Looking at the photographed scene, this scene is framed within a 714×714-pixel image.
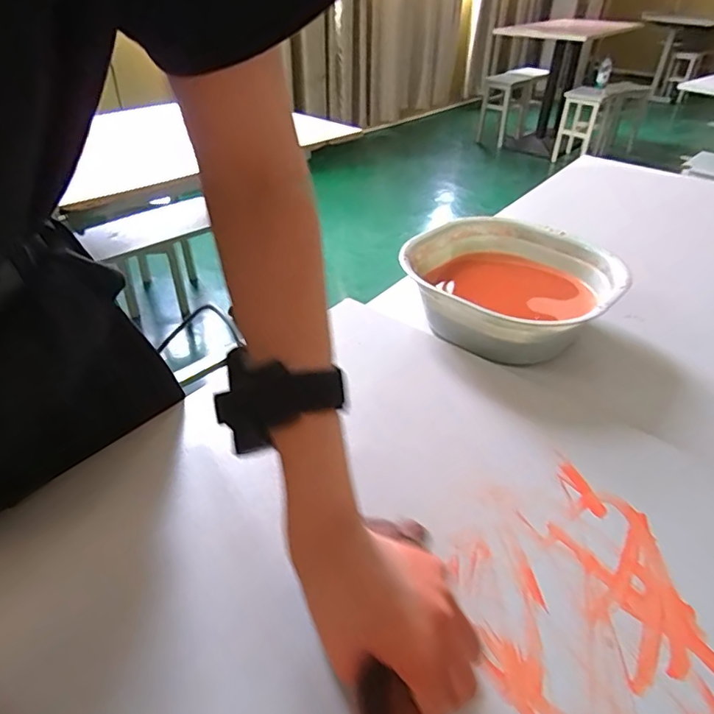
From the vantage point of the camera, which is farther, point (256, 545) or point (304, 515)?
point (256, 545)

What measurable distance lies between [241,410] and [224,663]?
0.157 meters

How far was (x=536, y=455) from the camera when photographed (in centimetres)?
45.8

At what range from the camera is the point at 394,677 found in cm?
26.0

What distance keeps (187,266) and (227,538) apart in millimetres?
1896

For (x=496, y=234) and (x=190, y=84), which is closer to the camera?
(x=190, y=84)

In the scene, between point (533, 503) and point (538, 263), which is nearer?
point (533, 503)

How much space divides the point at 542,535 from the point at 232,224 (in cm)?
31.6

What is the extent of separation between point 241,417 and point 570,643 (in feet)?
0.837

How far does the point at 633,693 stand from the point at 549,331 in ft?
1.004

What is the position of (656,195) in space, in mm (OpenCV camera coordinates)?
(658, -354, 1145)

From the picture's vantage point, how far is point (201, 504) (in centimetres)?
40.8

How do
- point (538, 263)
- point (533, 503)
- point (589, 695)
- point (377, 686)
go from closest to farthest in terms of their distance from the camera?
point (377, 686) < point (589, 695) < point (533, 503) < point (538, 263)

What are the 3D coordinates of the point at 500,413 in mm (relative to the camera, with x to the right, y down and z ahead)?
(138, 54, 499)

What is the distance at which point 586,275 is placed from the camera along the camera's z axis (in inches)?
25.23

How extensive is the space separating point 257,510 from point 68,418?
15.9cm

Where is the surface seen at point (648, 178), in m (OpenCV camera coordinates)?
(0.645, -0.395, 1.154)

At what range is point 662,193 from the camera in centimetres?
113.2

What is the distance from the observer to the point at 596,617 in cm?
35.0

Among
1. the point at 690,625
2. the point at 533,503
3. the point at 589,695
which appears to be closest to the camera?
the point at 589,695

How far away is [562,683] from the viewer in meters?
0.317

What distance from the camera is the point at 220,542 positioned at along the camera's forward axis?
38.6 centimetres

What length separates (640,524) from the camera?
408 millimetres
